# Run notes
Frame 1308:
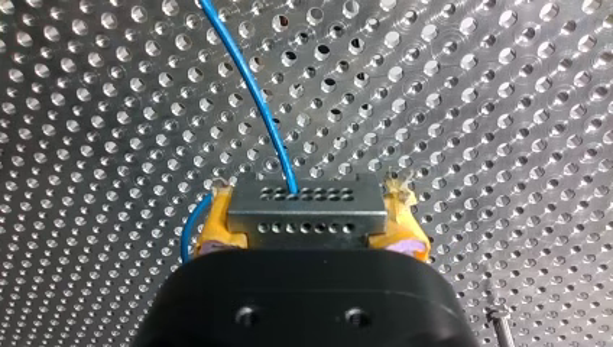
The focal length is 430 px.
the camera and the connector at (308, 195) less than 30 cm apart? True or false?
True
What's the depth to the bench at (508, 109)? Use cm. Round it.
Depth: 26 cm.
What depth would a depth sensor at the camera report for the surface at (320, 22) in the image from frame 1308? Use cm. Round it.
Its depth is about 24 cm.
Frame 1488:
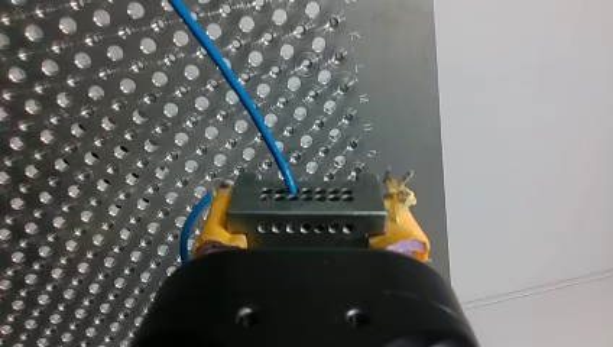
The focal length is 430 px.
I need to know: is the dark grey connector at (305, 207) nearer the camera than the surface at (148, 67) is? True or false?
True
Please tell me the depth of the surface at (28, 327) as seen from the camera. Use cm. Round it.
That's 34 cm.
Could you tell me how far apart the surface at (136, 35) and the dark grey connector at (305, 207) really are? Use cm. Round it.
Best guess: 22 cm.
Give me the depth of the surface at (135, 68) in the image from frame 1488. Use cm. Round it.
The surface at (135, 68) in the image from frame 1488 sits about 29 cm away.
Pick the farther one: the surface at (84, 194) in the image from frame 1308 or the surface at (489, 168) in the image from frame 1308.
The surface at (84, 194) in the image from frame 1308 is more distant.
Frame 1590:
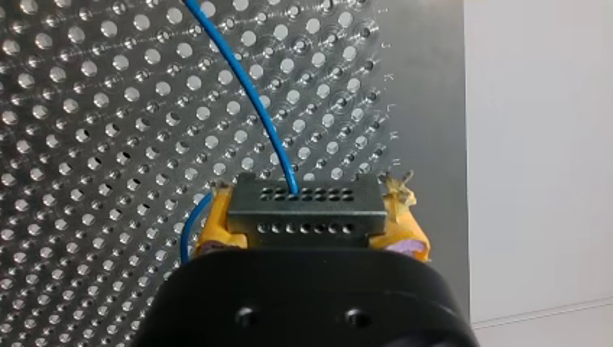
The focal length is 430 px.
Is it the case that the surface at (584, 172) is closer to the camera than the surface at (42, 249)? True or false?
False
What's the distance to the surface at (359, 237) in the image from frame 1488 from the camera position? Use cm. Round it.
Maybe 13 cm.
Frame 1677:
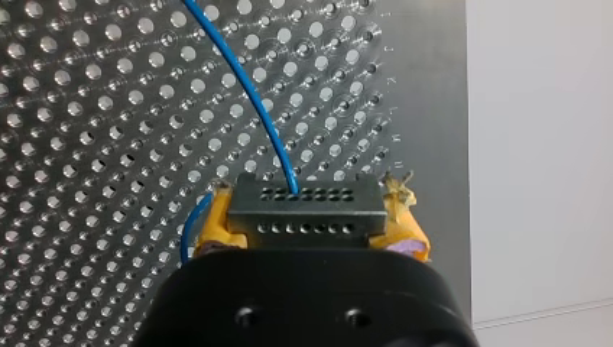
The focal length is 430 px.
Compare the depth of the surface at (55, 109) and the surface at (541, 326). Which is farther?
The surface at (541, 326) is more distant.
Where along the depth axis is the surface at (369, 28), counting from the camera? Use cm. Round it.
The depth is 29 cm.
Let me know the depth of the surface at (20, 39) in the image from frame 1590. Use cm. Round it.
I'd estimate 27 cm.
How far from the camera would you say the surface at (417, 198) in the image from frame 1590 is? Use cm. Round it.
Somewhere near 35 cm.
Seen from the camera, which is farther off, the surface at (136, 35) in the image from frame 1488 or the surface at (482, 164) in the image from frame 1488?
I think the surface at (482, 164) in the image from frame 1488.
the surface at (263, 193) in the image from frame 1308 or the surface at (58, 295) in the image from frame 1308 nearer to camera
The surface at (263, 193) in the image from frame 1308 is closer.
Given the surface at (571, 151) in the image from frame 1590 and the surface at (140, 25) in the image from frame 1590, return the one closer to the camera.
The surface at (140, 25) in the image from frame 1590 is closer to the camera.
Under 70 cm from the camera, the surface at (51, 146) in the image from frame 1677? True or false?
True
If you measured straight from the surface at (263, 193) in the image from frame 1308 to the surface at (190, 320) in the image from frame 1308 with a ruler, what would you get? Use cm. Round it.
The distance is about 6 cm.
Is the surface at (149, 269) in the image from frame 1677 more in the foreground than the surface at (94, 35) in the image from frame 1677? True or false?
False
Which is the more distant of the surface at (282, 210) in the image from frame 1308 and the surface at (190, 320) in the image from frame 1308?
Farther: the surface at (282, 210) in the image from frame 1308
